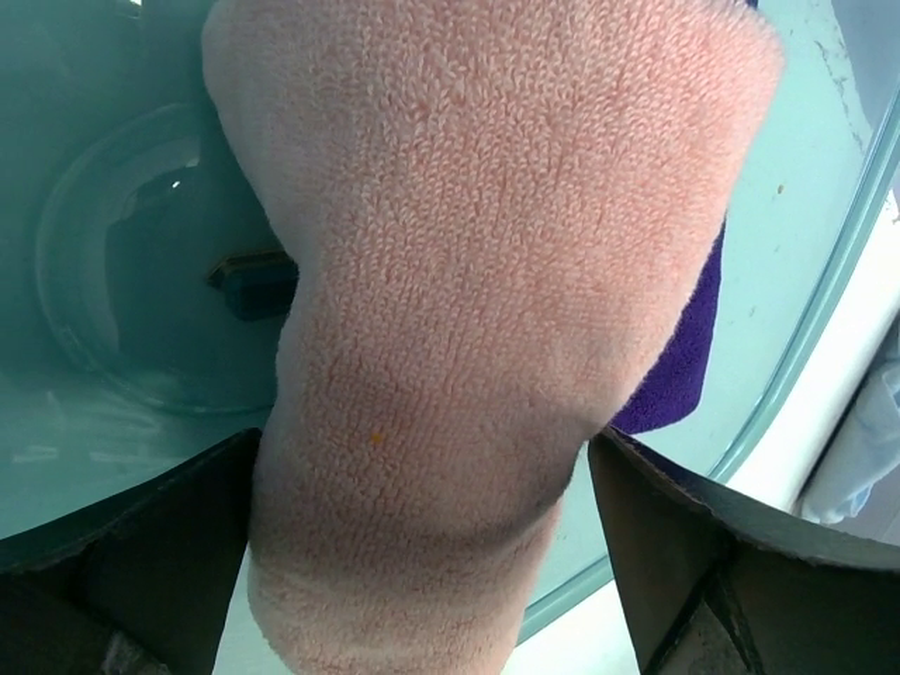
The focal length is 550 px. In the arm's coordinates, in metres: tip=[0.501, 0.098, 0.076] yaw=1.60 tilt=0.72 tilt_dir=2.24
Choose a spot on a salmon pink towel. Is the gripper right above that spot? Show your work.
Salmon pink towel: pixel (478, 281)
Going straight down, the gripper lands at: (428, 432)
Offset right in the picture ≈ -0.006 m (measured in the arm's xy plane; from this camera angle, the point appears right of the landing spot)
Offset up in the picture ≈ 0.052 m
Picture right, in the arm's axes = (cos(yaw), sin(yaw)) = (cos(1.60), sin(1.60)) = (-0.029, 1.000)
Picture up, in the arm's axes = (-sin(yaw), cos(yaw)) = (-1.000, -0.029)
Move = offset right × picture right + offset up × picture up = -0.006 × (-0.029, 1.000) + 0.052 × (-1.000, -0.029) = (-0.052, -0.008) m
Goal = tip + move = (0.501, 0.098) + (-0.052, -0.008) = (0.449, 0.090) m
Length of the move = √((-0.052)² + (-0.008)²) = 0.053 m
Lined up (within 0.02 m)? 0.053 ≥ 0.02, so no
